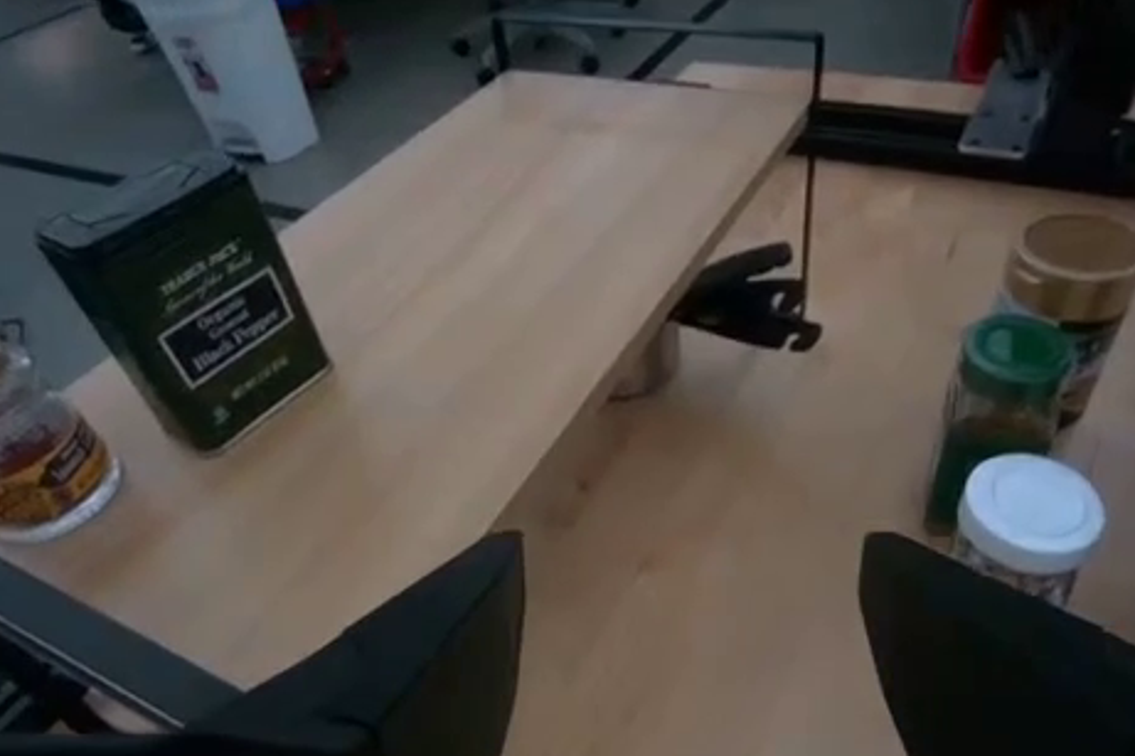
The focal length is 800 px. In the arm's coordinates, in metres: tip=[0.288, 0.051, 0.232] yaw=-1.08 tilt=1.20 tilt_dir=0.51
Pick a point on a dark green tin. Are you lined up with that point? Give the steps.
Dark green tin: at (195, 296)
Where the gripper would land if lowered straight down: below the picture
Error right in the picture ≈ -0.145 m
Error up in the picture ≈ 0.142 m
Picture right, in the arm's axes = (cos(yaw), sin(yaw)) = (cos(-1.08), sin(-1.08)) = (0.471, -0.882)
Picture up, in the arm's axes = (-sin(yaw), cos(yaw)) = (0.882, 0.471)
Move = error right × picture right + error up × picture up = -0.145 × (0.471, -0.882) + 0.142 × (0.882, 0.471) = (0.057, 0.195) m
New position = tip + move = (0.288, 0.051) + (0.057, 0.195) = (0.345, 0.246) m
Distance to move = √(0.057² + 0.195²) = 0.203 m
Lined up (within 0.02 m)? 0.203 ≥ 0.02, so no
